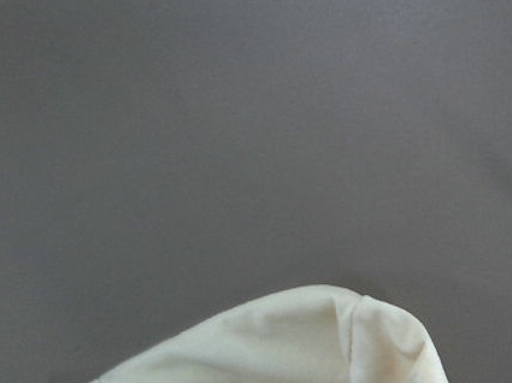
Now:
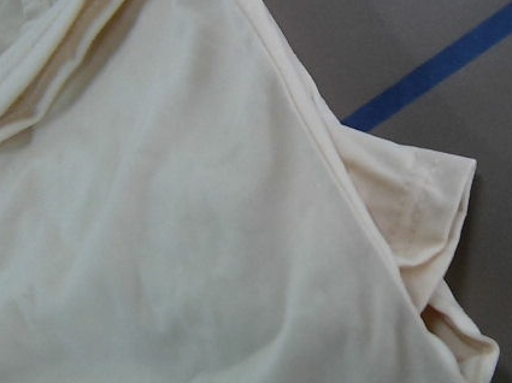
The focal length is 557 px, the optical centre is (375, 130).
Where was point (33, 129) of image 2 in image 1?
out of view
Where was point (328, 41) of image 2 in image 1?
out of view
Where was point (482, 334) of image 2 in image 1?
out of view
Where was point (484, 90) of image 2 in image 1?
out of view
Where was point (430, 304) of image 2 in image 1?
out of view
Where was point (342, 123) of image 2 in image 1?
out of view
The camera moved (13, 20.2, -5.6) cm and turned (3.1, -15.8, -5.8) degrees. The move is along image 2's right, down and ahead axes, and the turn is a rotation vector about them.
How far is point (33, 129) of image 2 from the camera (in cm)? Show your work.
In image 1: out of view, so can't triangulate
Depth by eye ≈ 27.1 cm
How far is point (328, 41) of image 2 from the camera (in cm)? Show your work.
In image 1: out of view, so can't triangulate
Depth by eye ≈ 22.3 cm
